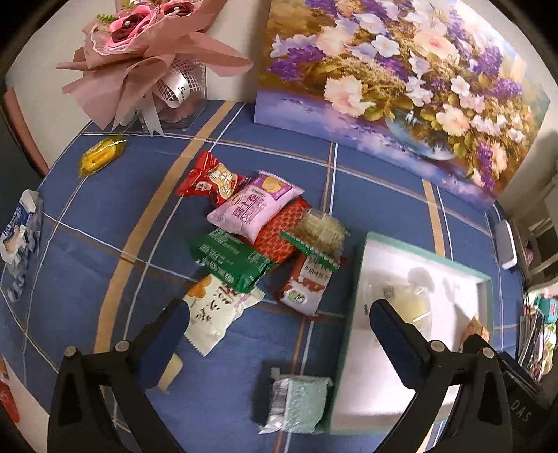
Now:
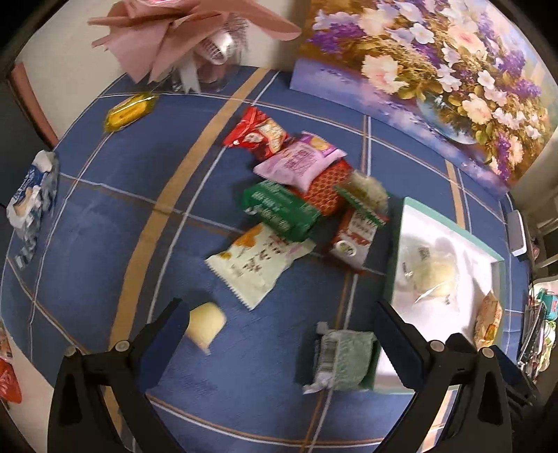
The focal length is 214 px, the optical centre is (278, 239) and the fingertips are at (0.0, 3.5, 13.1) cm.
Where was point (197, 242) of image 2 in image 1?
[156, 291]
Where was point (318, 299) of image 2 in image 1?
[271, 345]
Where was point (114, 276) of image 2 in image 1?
[90, 317]
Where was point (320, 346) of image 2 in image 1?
[272, 391]
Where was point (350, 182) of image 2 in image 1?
[301, 226]
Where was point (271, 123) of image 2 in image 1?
[221, 168]
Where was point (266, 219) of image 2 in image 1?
[214, 270]
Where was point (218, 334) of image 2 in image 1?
[175, 377]
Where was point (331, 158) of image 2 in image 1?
[284, 199]
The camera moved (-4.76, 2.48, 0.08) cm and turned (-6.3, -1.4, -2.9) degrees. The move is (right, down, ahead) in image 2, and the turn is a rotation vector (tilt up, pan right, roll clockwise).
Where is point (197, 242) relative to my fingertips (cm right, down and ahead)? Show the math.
In image 1: (156, 291)
Lens distortion: too large to triangulate
Depth ≈ 21.6 cm
Right of the camera ≈ -8.6 cm
Down from the camera ≈ 0.4 cm
Offset = (right, down, depth) - fingertips = (-8.6, 0.4, 21.6) - (0.0, 3.5, 13.1) = (-8.6, -3.1, 8.5) cm
Between the fingers? no
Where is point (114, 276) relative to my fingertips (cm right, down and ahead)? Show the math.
In image 1: (90, 317)
Lens distortion: too large to triangulate
Depth ≈ 18.9 cm
Right of the camera ≈ -18.6 cm
Down from the camera ≈ 4.2 cm
Offset = (right, down, depth) - fingertips = (-18.6, 4.2, 18.9) - (0.0, 3.5, 13.1) = (-18.6, 0.7, 5.8) cm
Between the fingers? no
